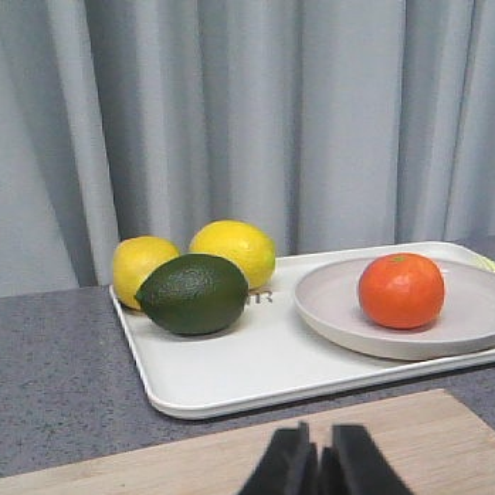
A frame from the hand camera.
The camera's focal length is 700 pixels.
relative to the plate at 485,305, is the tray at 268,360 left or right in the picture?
left
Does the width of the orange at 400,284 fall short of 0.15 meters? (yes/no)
yes
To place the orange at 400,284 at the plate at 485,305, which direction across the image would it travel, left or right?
right
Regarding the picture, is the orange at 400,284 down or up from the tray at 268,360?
up
